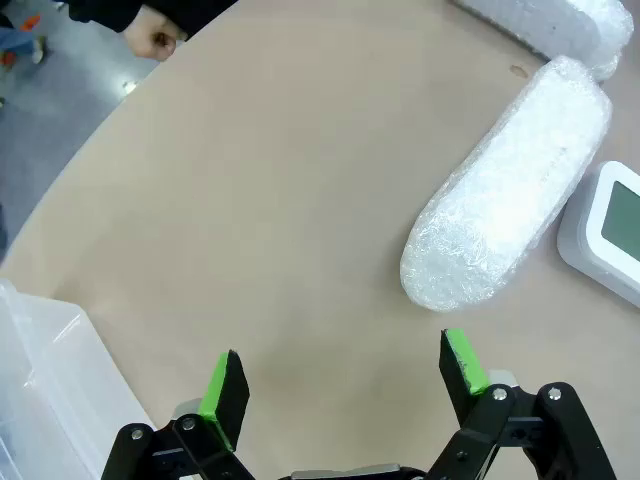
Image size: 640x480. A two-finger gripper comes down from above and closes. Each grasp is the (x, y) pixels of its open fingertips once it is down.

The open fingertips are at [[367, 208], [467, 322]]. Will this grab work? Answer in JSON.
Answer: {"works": false, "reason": "slips"}

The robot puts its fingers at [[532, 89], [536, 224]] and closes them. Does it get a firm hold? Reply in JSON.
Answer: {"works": false, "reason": "too_narrow"}

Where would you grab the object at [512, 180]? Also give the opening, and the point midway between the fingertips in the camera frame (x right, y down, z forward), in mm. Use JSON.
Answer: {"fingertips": [[462, 136], [561, 227]], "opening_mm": 78, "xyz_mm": [110, -36, 182]}

